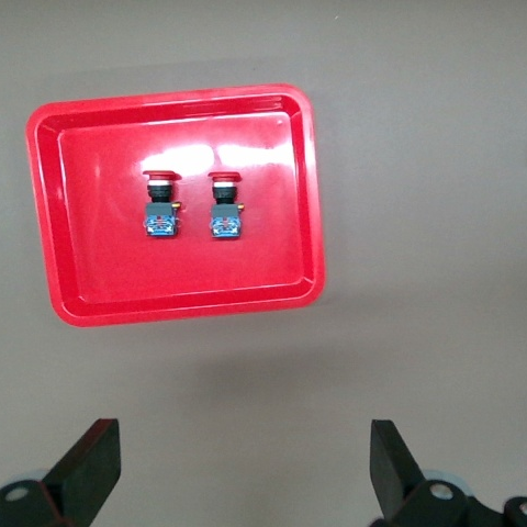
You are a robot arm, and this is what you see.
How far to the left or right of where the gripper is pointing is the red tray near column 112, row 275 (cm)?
Left by 19.3cm

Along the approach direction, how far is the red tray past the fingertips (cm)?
About 37.3cm

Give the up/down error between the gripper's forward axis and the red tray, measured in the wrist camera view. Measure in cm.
Up by 2.1cm

